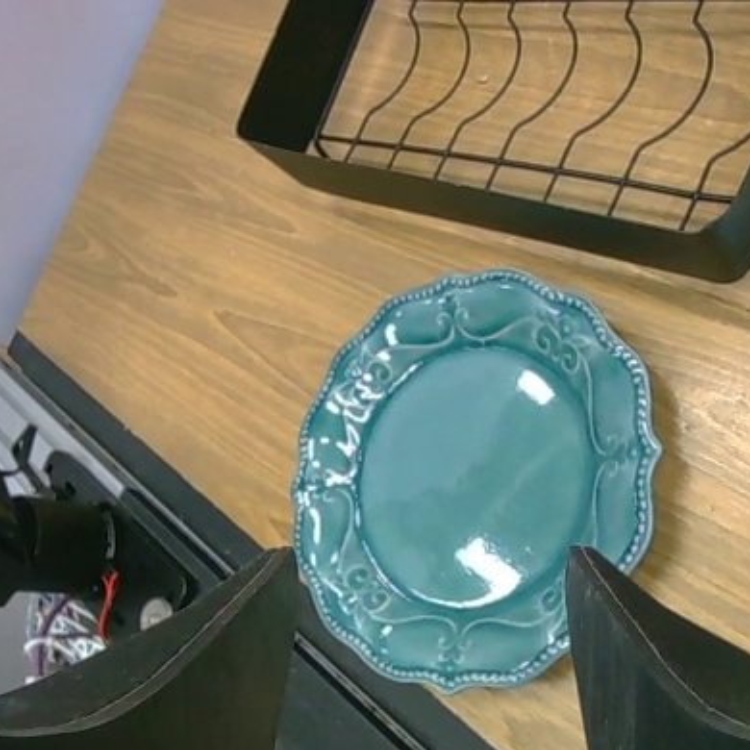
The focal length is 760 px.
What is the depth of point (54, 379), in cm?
60.4
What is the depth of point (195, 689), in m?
0.091
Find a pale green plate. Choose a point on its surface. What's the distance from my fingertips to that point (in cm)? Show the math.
Where the fingertips would meet: at (428, 565), depth ≈ 14.9 cm
Pale green plate: at (477, 437), depth ≈ 37.8 cm
Forward = object depth - fingertip depth = 37.8 - 14.9 = 22.9 cm
Right of the fingertips ≈ 1.5 cm
Down from the fingertips ≈ -3.4 cm
Distance = sqrt(forward^2 + right^2 + down^2) = sqrt(22.9^2 + 1.5^2 + (-3.4)^2) = 23.2 cm
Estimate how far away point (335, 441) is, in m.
0.414
